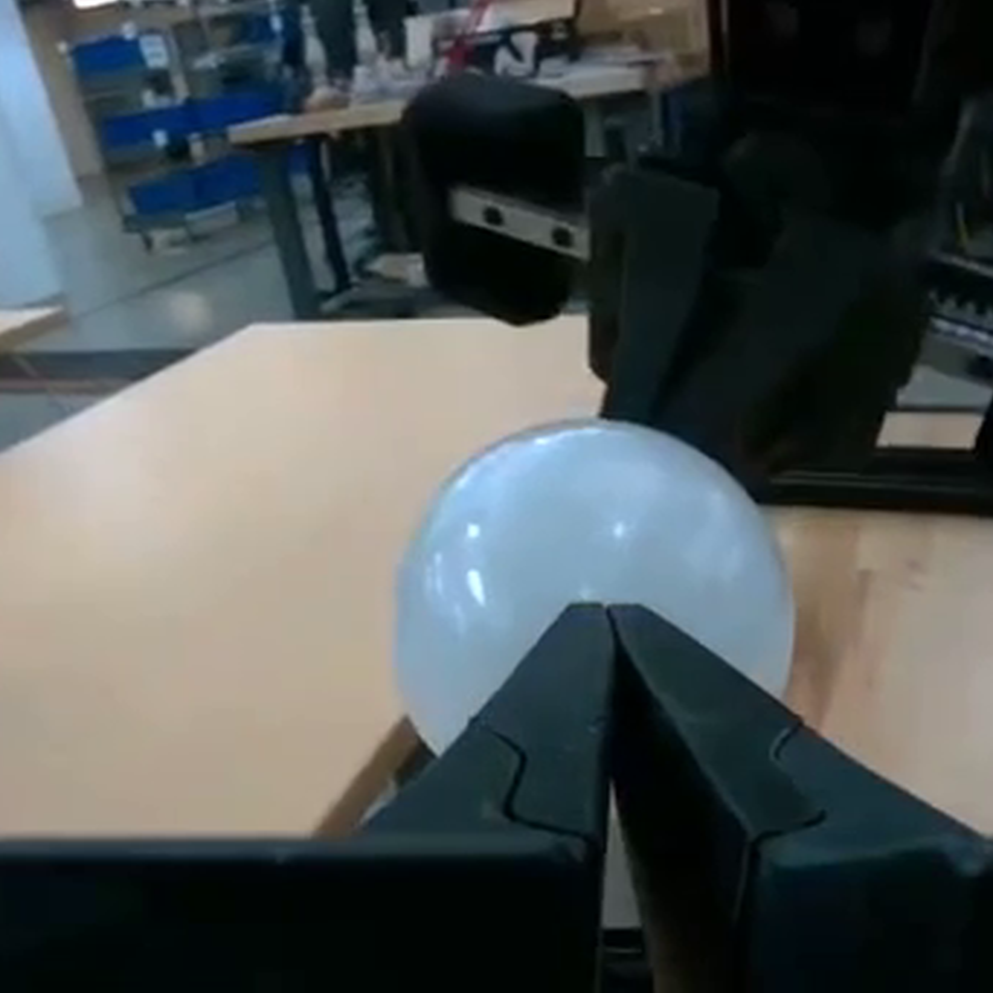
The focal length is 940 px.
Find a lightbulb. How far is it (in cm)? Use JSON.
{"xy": [587, 515], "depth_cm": 13.1}
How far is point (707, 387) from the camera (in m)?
0.184
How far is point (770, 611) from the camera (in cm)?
13.6
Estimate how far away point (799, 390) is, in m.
0.190
